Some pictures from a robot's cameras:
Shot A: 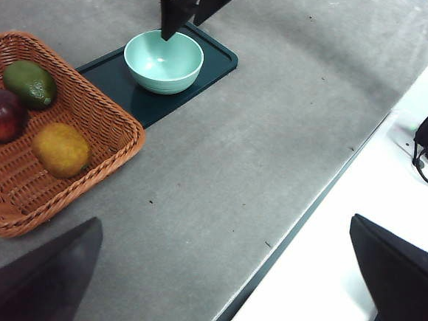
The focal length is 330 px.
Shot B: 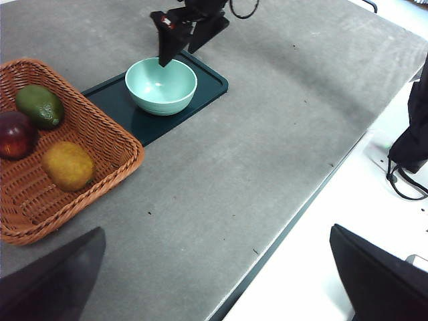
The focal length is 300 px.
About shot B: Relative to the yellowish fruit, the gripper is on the right.
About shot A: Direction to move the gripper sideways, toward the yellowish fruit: left.
